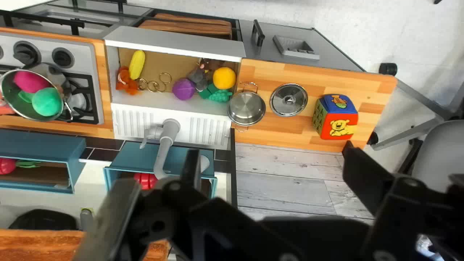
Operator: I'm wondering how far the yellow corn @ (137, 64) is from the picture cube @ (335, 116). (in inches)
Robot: 20.8 in
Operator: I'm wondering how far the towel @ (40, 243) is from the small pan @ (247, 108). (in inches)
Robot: 19.3 in
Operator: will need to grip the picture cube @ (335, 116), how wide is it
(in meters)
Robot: 0.113 m
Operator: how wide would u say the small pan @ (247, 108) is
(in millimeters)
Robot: 98 mm
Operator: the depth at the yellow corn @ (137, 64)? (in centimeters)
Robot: 72.0 cm
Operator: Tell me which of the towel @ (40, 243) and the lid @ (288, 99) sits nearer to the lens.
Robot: the towel
